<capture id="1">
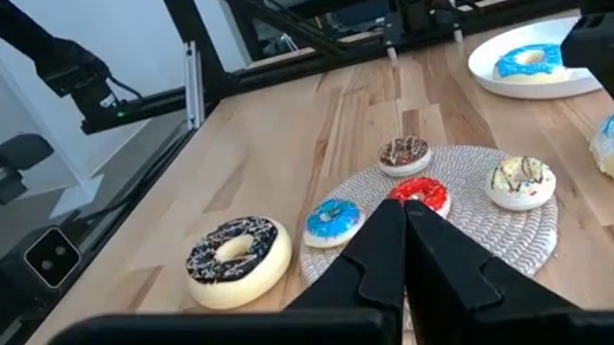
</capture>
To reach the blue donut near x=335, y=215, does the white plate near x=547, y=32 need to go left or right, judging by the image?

left

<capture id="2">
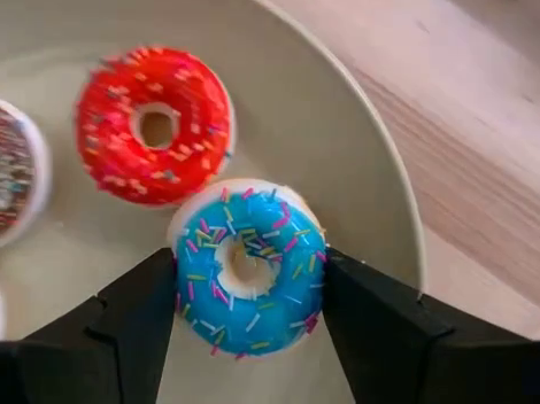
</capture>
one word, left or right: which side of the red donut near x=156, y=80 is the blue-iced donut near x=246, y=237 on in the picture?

right

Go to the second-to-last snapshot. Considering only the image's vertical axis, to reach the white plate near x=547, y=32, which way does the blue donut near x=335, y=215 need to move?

up

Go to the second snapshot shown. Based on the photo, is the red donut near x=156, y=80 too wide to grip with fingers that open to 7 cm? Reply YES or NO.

NO

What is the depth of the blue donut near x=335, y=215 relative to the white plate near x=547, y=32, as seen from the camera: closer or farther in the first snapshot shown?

closer

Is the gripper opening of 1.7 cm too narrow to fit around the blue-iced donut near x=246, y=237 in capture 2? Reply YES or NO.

YES

